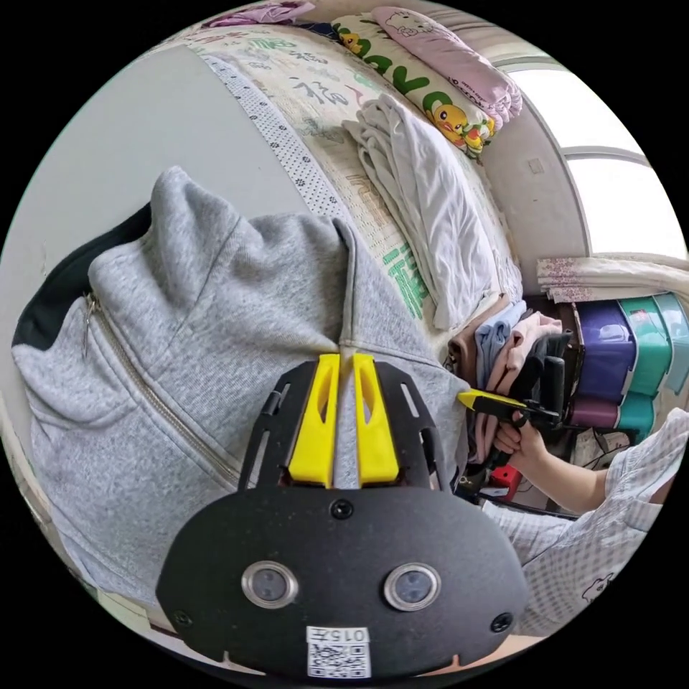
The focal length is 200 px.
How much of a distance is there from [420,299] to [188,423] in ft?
0.905

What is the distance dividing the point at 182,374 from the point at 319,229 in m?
0.145

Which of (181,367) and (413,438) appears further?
(181,367)

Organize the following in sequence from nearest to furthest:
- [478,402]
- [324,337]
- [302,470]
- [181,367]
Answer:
[302,470] < [181,367] < [324,337] < [478,402]

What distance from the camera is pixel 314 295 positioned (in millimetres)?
153

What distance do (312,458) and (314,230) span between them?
0.505 ft

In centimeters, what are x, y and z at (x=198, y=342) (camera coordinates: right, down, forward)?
(-9.4, -0.6, 10.6)

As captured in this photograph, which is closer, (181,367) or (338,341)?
(181,367)

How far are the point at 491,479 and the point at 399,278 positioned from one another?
0.971 m

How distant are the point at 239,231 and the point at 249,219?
0.027m

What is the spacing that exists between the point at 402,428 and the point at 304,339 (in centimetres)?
9.6

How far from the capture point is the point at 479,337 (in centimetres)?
27.2

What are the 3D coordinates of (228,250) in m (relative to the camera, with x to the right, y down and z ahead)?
(-0.073, -0.062, 0.102)

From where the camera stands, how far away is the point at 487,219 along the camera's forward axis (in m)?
0.507

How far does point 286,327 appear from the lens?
0.136 meters

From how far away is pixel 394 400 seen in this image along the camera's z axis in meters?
0.087

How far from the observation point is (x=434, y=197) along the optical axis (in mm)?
196

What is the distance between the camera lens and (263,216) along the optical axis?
0.395 feet

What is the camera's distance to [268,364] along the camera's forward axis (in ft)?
0.441

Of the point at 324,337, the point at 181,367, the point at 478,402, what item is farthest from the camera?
the point at 478,402

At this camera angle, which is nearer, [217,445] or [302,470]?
[302,470]

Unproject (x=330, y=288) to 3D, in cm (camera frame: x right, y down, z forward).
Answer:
(-1.4, -5.2, 16.1)

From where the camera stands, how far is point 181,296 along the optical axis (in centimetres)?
9.3
